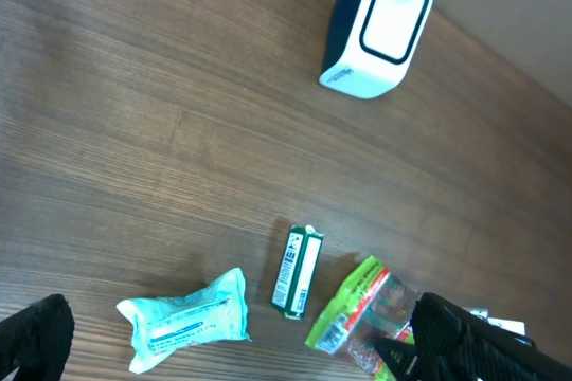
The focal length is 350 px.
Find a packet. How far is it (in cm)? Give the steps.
Location: (176, 323)
Endpoints: (133, 336), (245, 304)
Size in the image = sqrt((245 - 133)**2 + (336 - 304)**2) = 116 px
True size ~ 10.8 cm
Distance from the camera = focal length * true size / size in the image = 350 * 10.8 / 116 = 32.6 cm
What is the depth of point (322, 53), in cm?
42.4
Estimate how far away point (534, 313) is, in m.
0.61
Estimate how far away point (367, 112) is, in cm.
45.2
